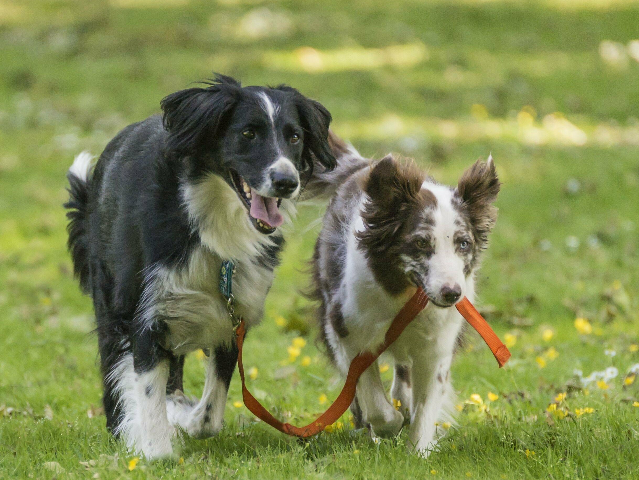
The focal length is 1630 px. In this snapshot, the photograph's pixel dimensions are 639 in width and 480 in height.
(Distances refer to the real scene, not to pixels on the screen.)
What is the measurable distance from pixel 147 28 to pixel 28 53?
330 cm

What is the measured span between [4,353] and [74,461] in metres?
4.39

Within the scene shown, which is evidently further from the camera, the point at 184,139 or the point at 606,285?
the point at 606,285

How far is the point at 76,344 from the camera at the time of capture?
1287 cm

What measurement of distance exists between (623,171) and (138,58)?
13.6 meters

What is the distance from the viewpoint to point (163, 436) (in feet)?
26.7

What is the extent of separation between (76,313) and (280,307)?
1.82 m

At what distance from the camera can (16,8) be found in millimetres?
37530

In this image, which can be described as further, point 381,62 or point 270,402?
point 381,62

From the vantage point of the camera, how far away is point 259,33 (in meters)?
32.4

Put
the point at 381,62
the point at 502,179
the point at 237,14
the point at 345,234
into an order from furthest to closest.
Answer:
the point at 237,14 → the point at 381,62 → the point at 502,179 → the point at 345,234

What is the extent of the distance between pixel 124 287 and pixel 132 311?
133mm

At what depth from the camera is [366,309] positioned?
8.72 m

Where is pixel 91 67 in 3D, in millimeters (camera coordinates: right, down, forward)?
(-4095, -3085, 29346)

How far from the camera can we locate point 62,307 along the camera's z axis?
1462 cm

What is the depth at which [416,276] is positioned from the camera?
318 inches

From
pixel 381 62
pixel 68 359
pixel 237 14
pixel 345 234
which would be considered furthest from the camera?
pixel 237 14

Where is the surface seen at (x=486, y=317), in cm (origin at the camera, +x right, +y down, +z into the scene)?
(138, 64, 1351)

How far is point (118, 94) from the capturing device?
27.3 m

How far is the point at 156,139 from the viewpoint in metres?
8.53

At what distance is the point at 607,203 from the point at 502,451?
35.7ft

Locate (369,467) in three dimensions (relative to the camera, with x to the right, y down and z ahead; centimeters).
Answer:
(23, 105, 756)

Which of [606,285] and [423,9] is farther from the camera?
[423,9]
